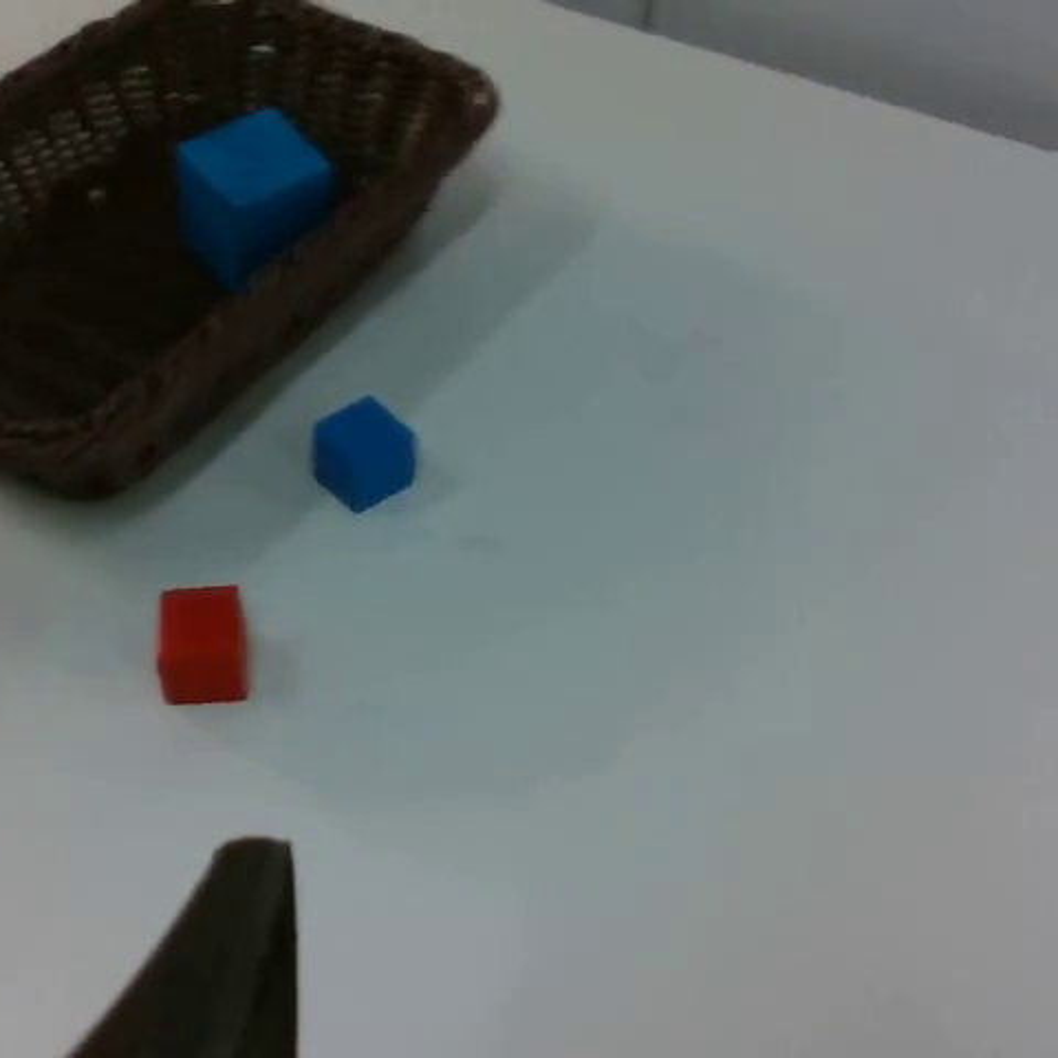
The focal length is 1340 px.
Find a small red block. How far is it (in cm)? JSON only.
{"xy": [203, 649], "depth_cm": 45.0}
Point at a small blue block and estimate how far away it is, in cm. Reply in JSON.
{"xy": [256, 186], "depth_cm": 55.1}
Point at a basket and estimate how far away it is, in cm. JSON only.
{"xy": [3, 276], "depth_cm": 60.6}
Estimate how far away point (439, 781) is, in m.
0.445
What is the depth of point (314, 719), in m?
0.462
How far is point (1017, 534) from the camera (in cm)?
51.0
